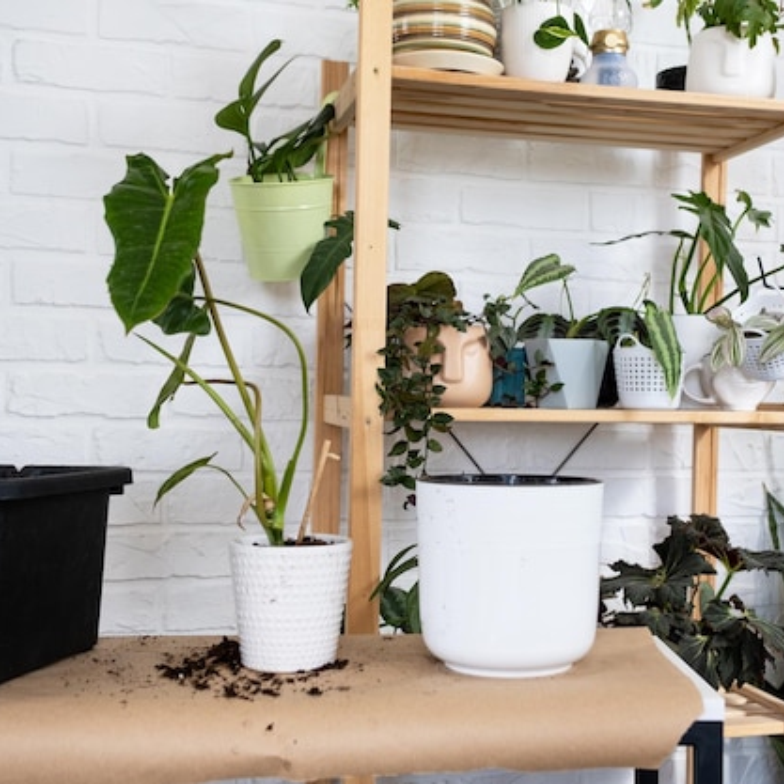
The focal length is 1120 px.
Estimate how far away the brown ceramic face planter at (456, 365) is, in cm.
158.9
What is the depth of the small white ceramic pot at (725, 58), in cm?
167.6
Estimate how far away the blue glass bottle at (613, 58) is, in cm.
166.7
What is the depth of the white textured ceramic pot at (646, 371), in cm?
164.8
